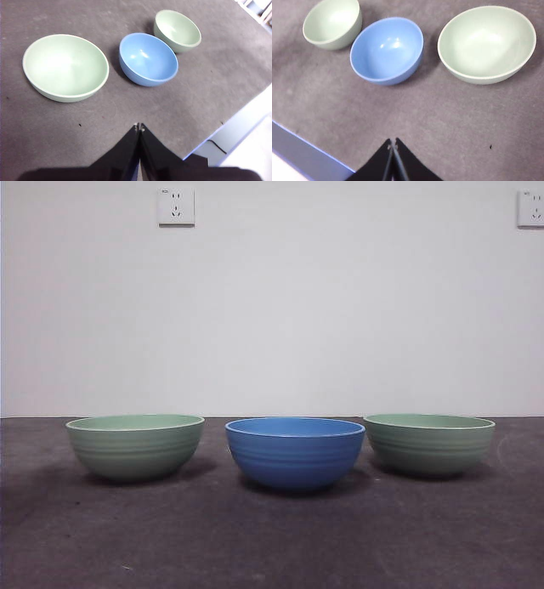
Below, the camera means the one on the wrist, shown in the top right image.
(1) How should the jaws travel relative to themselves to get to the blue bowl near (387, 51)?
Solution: left 1.1 cm; up 0.9 cm; forward 33.6 cm
